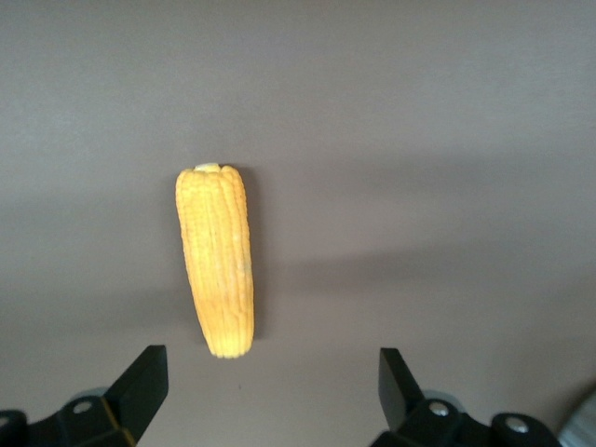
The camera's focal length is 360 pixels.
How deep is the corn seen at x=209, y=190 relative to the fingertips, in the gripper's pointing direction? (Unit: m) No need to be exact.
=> 0.09 meters
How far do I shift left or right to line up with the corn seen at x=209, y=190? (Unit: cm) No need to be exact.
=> 5 centimeters to the left
